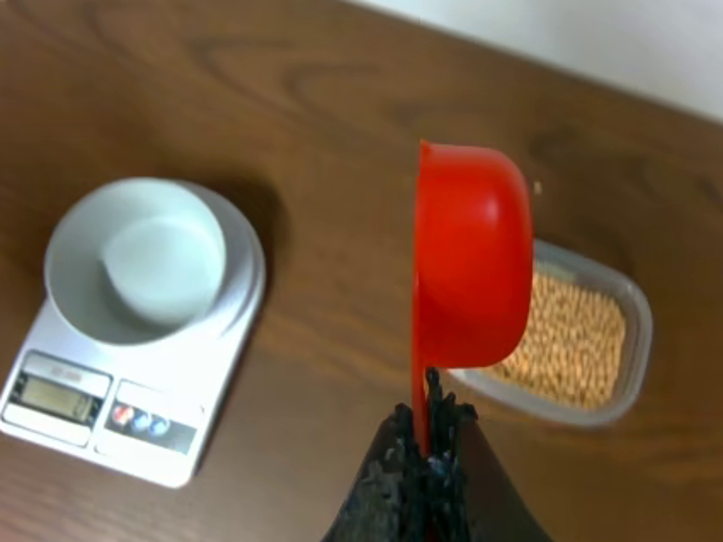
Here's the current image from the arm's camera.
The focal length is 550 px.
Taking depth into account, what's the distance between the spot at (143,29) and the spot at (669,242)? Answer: 53.5 cm
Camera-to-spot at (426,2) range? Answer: 51.3 cm
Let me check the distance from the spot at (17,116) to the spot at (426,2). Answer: 38.3 cm
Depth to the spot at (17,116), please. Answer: 51.6 cm
